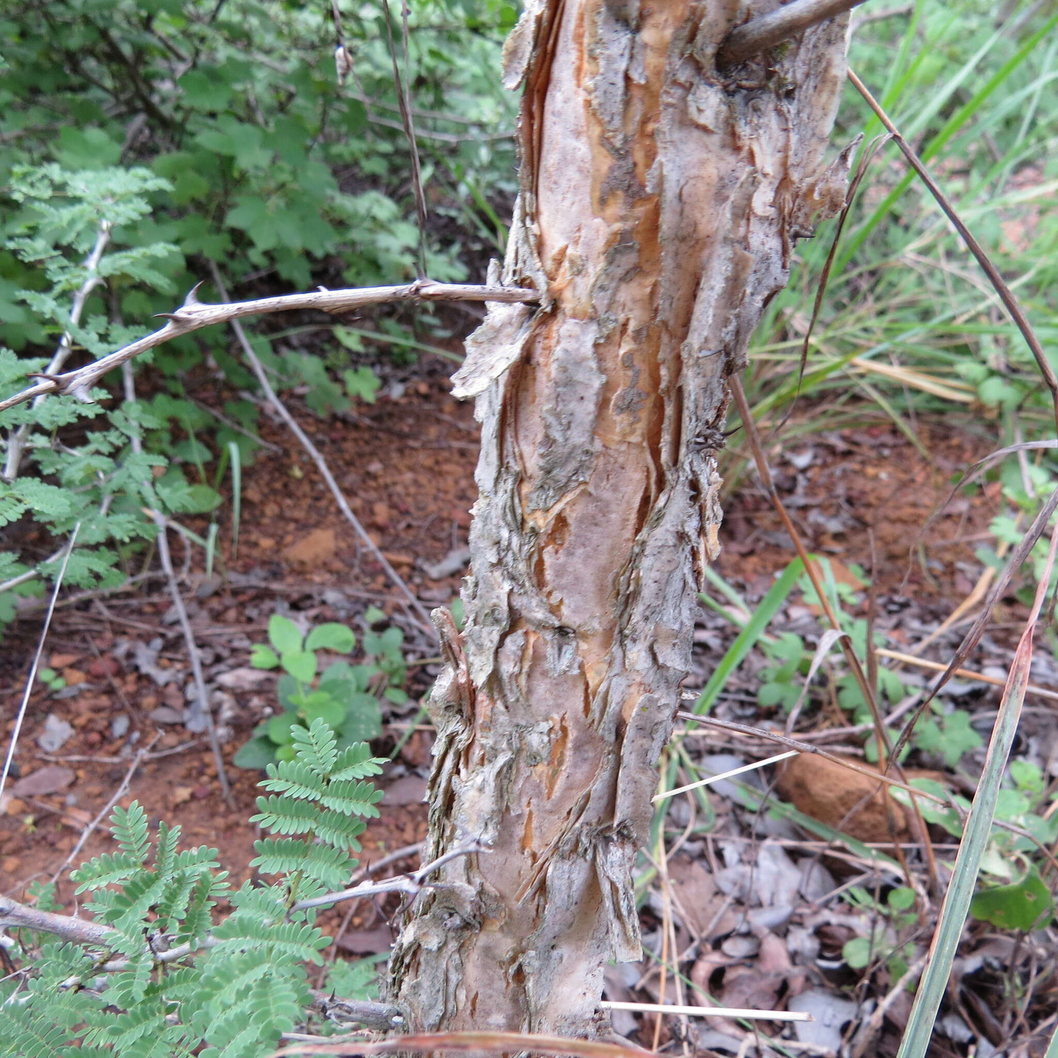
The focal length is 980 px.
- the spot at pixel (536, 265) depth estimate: 30 centimetres
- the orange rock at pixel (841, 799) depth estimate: 54 centimetres
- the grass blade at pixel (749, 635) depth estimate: 48 centimetres
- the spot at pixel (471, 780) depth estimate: 35 centimetres
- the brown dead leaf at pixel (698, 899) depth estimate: 53 centimetres
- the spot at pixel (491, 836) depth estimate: 35 centimetres
